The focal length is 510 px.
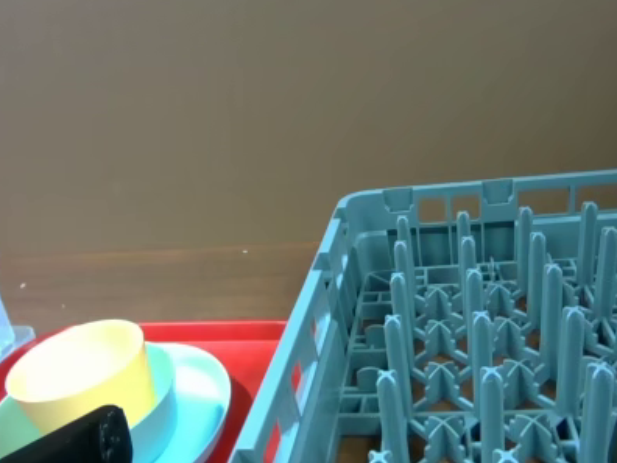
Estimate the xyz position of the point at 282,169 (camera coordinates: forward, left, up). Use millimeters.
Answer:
(634, 29, 76)

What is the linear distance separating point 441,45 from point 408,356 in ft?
1.13

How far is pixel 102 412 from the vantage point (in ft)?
0.30

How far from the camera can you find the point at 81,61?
64.8 centimetres

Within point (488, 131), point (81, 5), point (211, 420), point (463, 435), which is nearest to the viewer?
point (463, 435)

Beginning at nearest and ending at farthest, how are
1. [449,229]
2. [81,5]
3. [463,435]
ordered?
[463,435]
[449,229]
[81,5]

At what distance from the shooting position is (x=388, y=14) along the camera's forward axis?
53.4 cm

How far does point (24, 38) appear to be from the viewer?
0.65m

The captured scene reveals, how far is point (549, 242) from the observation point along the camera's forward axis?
44.1 cm

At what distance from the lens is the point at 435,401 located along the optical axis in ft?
1.06

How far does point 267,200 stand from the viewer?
656mm

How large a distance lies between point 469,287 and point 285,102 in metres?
0.33

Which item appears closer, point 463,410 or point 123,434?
point 123,434

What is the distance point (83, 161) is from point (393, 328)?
556 millimetres

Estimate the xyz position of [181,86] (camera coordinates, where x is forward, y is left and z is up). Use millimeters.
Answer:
(626, 148, 172)

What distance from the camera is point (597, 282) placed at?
0.37 metres

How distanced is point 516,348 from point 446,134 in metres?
0.29

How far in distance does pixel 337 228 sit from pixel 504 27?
290 mm

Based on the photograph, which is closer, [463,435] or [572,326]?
[572,326]

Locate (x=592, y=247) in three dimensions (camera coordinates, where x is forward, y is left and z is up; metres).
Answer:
(0.405, -0.243, -0.013)

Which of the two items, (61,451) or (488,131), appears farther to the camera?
(488,131)

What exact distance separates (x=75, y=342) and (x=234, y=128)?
1.175 ft

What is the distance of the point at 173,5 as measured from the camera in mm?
591
